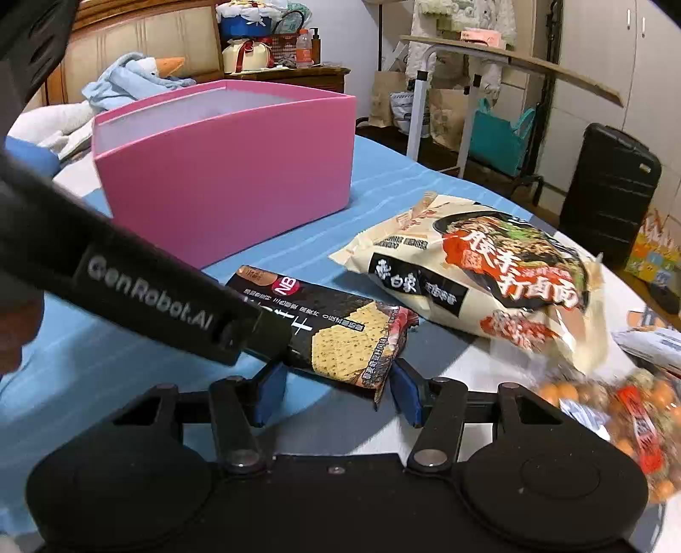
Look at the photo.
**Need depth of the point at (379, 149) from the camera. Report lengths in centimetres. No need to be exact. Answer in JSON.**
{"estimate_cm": 43}

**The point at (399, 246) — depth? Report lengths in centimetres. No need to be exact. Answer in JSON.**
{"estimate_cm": 19}

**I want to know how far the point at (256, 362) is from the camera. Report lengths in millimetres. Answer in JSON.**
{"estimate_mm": 172}

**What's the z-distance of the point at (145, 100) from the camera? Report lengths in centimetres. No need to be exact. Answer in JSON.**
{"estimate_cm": 32}

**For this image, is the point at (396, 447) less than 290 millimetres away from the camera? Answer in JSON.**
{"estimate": true}

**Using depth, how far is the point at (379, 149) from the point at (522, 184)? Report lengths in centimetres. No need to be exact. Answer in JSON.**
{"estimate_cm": 99}

